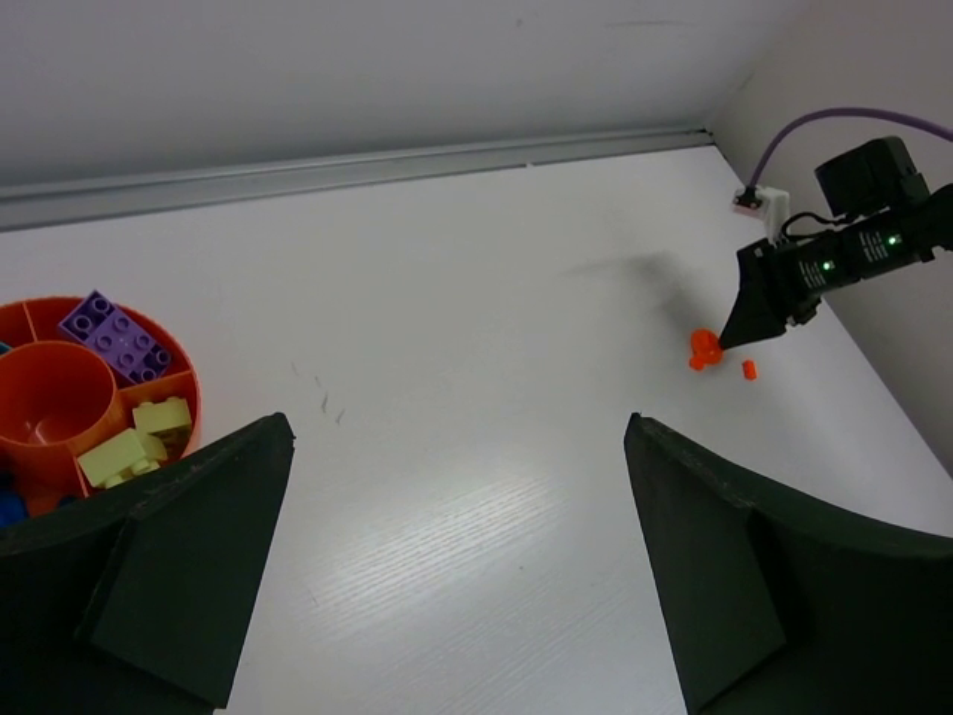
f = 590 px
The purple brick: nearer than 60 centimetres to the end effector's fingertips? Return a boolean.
True
